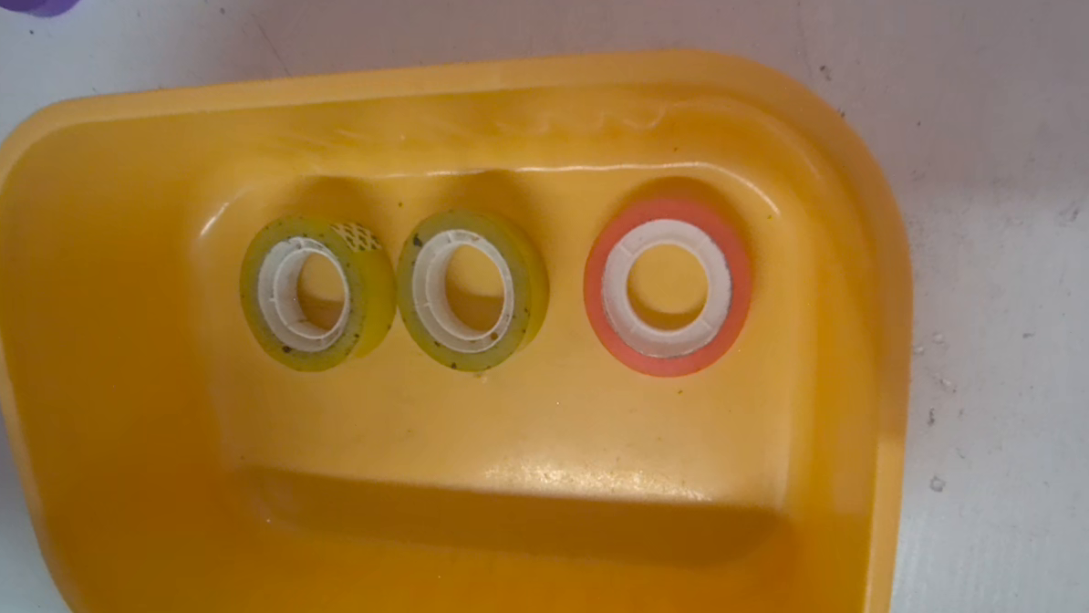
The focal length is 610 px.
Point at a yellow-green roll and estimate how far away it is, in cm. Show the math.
Pixel: (293, 240)
Edges: (317, 219), (317, 369)
Size in pixels = 369 - 219 = 150 px
True size ≈ 4.7 cm
Distance = focal length * true size / size in pixels = 610 * 4.7 / 150 = 19.1 cm
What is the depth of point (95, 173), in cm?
18.1
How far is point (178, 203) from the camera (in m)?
0.214
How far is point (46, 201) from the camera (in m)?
0.176
